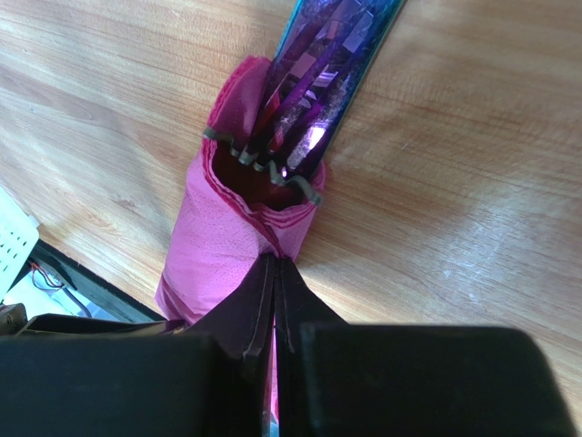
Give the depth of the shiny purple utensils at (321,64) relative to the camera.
7.7 cm
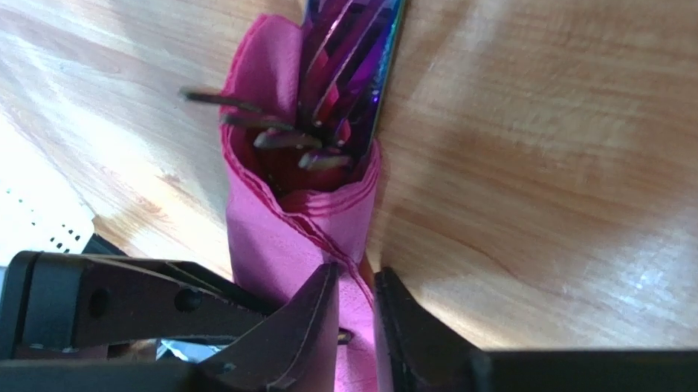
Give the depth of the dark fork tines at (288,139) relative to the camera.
10.9 cm
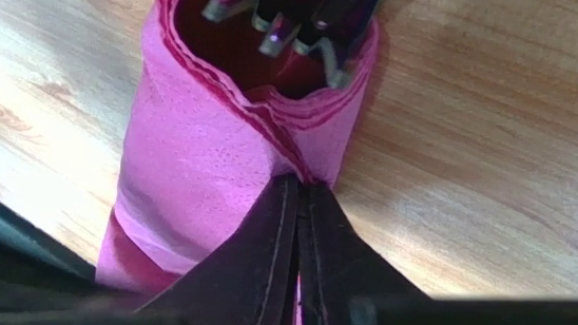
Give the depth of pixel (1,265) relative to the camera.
18.5 cm
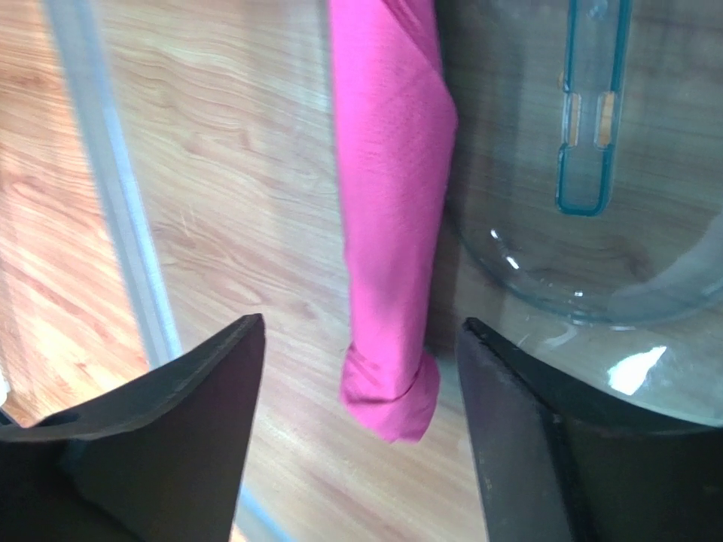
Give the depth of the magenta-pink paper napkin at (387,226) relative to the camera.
14.1 cm
